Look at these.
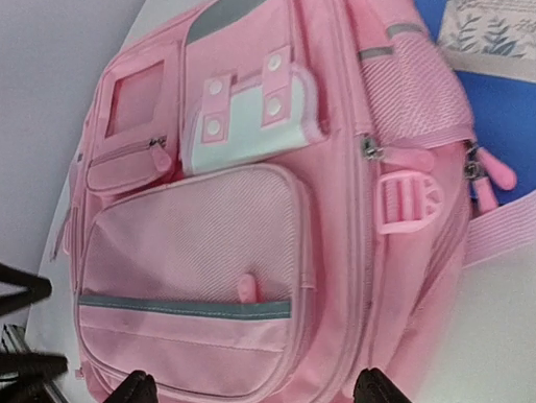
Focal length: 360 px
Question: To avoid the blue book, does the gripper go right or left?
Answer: Left

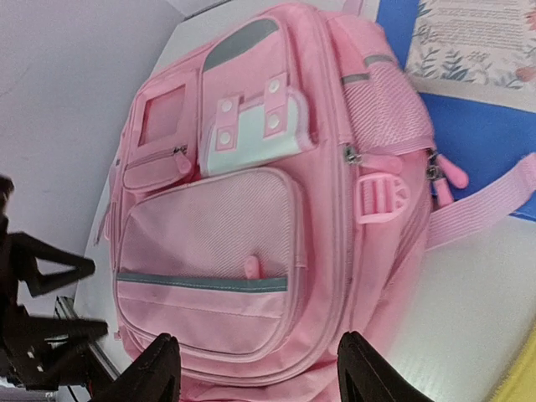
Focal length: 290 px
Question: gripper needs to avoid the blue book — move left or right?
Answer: Left

